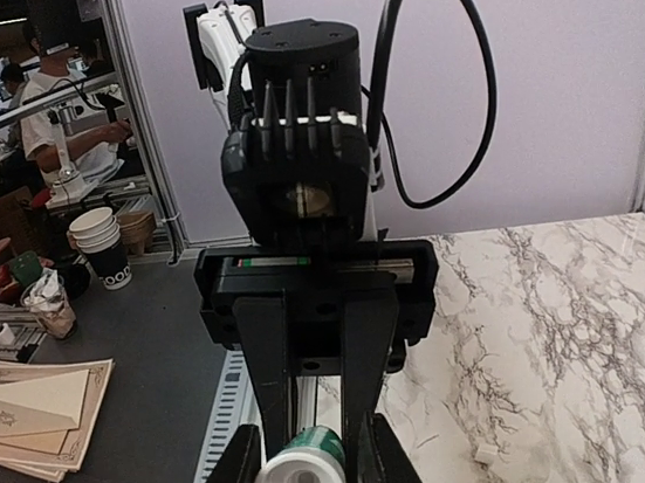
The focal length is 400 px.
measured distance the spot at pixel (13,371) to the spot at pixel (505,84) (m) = 0.986
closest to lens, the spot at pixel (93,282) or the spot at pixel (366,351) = spot at pixel (366,351)
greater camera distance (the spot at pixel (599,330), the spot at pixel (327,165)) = spot at pixel (599,330)
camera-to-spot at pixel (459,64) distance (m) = 0.627
